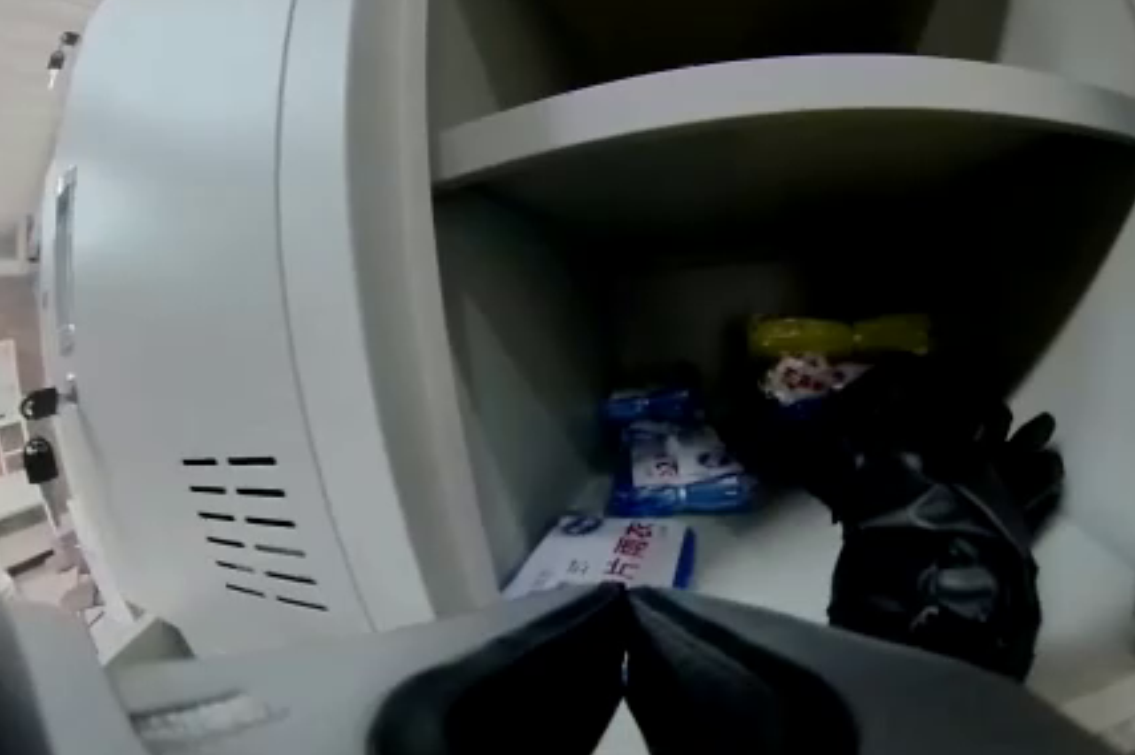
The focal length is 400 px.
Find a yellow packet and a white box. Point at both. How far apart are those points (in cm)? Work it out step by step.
Yellow packet: pixel (835, 344), depth ≈ 32.1 cm
White box: pixel (612, 556), depth ≈ 19.2 cm
Gap in the image plane ≈ 22.8 cm
Depth gap = 32.1 − 19.2 = 12.9 cm
Total distance = √(gap in the image plane² + depth gap²) = √(22.8² + 12.9²) = 26.2 cm
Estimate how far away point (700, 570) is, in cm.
19.9
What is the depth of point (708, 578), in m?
0.192
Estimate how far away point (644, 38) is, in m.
0.365
